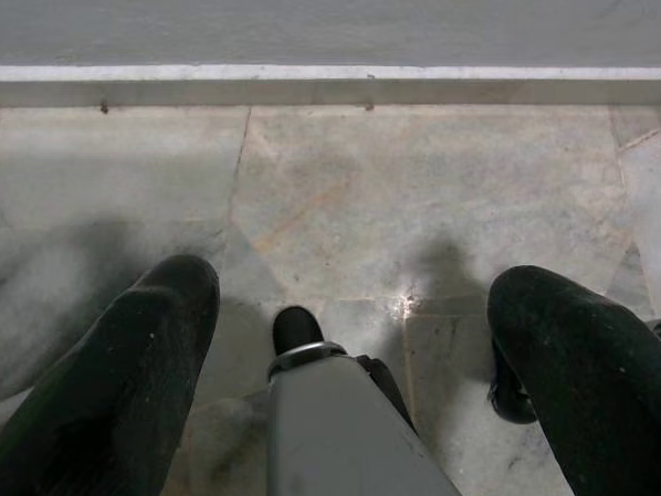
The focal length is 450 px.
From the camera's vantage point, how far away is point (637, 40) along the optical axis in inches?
21.11

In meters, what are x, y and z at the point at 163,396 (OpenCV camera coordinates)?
(-0.026, 0.023, 0.071)

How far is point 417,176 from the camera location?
0.663 m

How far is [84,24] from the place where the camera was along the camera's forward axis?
18.46 inches

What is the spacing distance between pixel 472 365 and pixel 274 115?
0.461m

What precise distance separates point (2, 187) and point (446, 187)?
25.10 inches

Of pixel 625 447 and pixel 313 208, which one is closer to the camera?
pixel 625 447

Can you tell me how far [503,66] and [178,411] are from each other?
2.071ft

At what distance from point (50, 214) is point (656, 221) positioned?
0.899 m

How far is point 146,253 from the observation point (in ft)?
2.077

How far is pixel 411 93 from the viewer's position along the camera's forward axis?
0.632 meters

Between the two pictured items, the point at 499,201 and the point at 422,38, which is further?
the point at 499,201

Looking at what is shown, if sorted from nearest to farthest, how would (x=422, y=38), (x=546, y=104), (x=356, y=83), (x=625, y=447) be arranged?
(x=625, y=447)
(x=422, y=38)
(x=356, y=83)
(x=546, y=104)

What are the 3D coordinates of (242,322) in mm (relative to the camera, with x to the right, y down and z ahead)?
(-123, 104, 633)

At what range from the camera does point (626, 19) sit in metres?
0.491

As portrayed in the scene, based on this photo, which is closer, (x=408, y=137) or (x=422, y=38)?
(x=422, y=38)

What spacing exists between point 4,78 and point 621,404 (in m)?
0.710

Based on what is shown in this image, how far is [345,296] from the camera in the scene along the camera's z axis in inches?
25.39

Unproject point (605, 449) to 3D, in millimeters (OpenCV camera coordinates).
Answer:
(41, 30, 68)

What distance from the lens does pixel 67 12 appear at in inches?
17.68

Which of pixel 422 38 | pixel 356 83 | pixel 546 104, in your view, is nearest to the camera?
pixel 422 38

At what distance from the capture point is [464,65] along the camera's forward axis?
583 mm

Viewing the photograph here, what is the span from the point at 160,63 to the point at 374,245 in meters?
0.370
